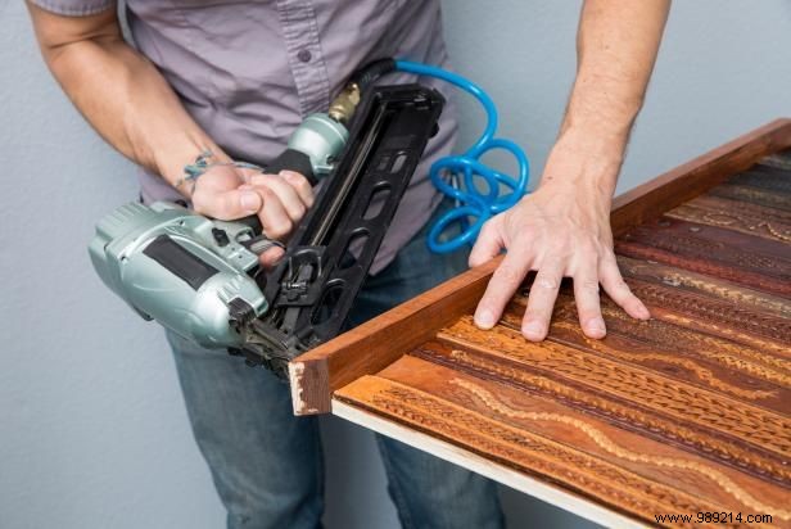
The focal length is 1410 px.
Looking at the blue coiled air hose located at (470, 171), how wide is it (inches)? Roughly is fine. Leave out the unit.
4

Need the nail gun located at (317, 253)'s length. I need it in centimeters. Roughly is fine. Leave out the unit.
33

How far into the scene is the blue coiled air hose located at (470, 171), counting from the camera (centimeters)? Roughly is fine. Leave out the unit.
152

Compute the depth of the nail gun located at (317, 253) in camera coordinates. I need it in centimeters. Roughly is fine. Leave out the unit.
124

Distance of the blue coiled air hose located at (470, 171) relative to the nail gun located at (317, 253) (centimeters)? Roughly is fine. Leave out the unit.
33

